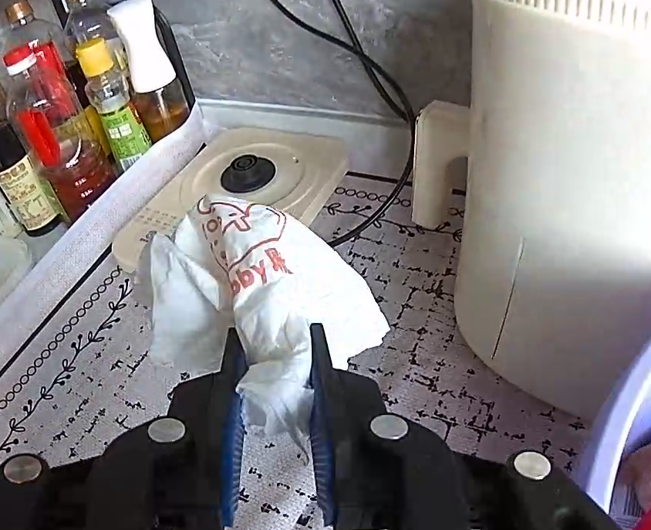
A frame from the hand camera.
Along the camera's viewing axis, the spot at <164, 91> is 48cm out.
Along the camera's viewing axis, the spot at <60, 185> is 44cm out.
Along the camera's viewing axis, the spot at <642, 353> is 14cm out.
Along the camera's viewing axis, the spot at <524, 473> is 7cm out.
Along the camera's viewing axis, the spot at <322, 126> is 49cm out.
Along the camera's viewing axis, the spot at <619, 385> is 13cm out.
